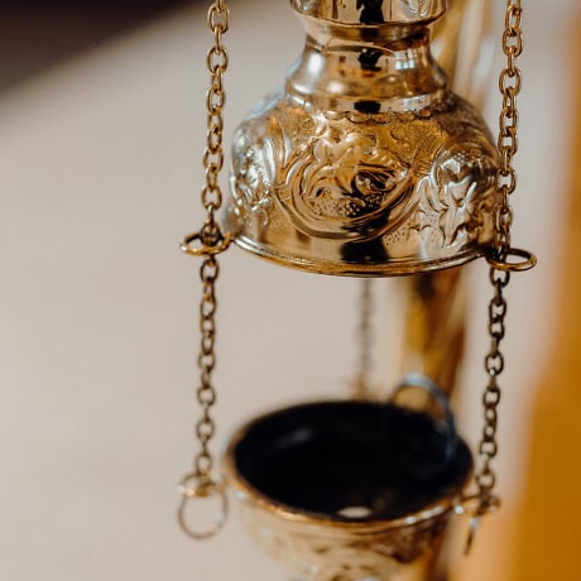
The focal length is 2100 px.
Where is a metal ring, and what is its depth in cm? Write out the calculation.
Position in the image: (437, 398)
Endpoints: (408, 373), (456, 446)
Size in the image = √((456 − 408)² + (446 − 373)²) = 87 px
Actual size ≈ 2.7 cm
Depth = focal length × actual size ÷ size in the image = 2100 × 2.7 ÷ 87 = 65.2 cm
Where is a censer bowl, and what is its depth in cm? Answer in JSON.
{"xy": [346, 534], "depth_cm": 55.9}
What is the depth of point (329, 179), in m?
0.521
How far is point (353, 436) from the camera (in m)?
0.633
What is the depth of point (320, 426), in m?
0.628
